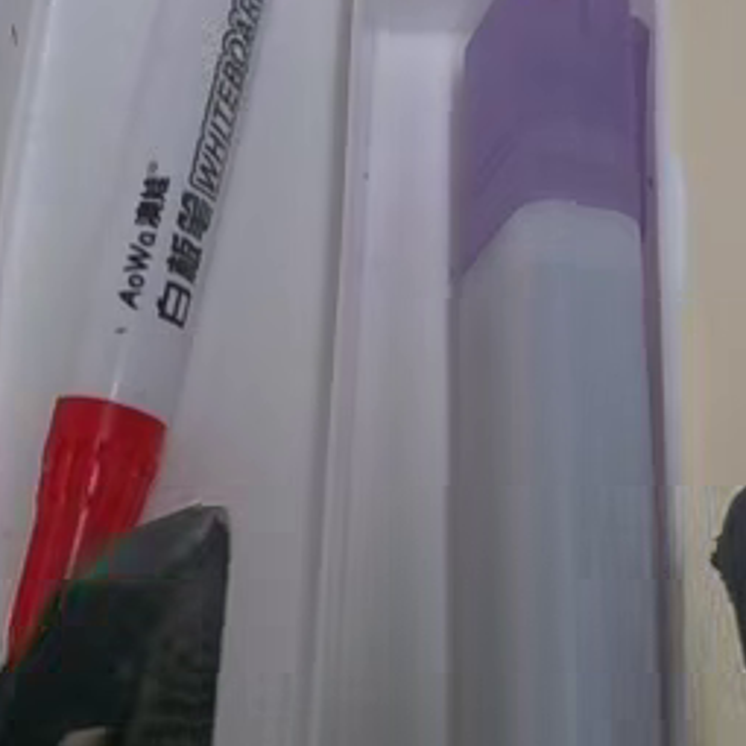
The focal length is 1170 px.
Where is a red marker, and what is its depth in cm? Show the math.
Position in the image: (106, 437)
Edge pixels: (114, 195), (219, 222)
Apparent size = sqrt((219 - 114)^2 + (222 - 195)^2) = 108 px
Actual size ≈ 1.3 cm
Distance from the camera = focal length * actual size / apparent size = 1170 * 1.3 / 108 = 14.1 cm
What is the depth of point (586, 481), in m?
0.125
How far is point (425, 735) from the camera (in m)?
0.137
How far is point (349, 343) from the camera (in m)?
0.149
